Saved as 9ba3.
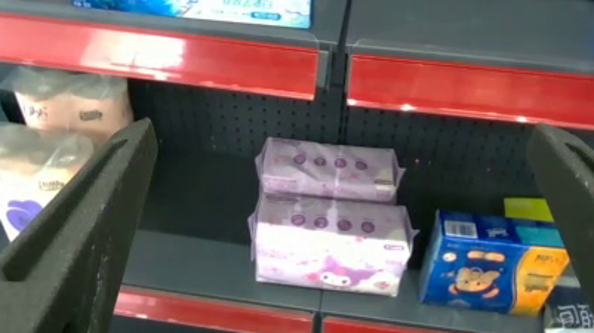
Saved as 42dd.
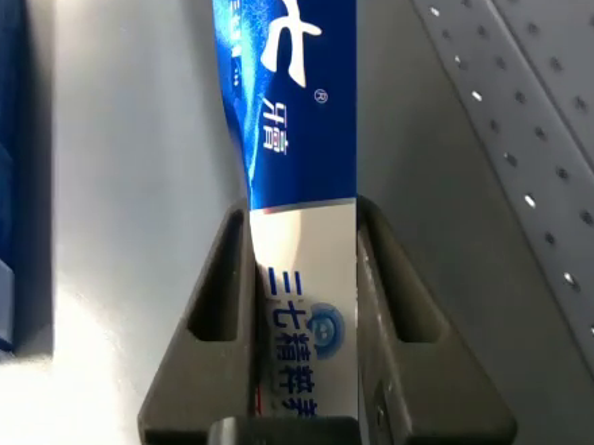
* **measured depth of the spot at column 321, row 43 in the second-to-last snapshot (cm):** 37.4
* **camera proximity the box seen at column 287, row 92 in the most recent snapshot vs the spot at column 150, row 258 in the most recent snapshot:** box seen at column 287, row 92 in the most recent snapshot
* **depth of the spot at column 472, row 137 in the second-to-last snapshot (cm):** 74.7
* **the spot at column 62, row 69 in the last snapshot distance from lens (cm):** 23.4
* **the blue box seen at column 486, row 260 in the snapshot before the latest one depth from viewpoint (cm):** 58.8
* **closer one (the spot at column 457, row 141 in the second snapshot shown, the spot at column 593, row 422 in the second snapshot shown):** spot at column 593, row 422 in the second snapshot shown
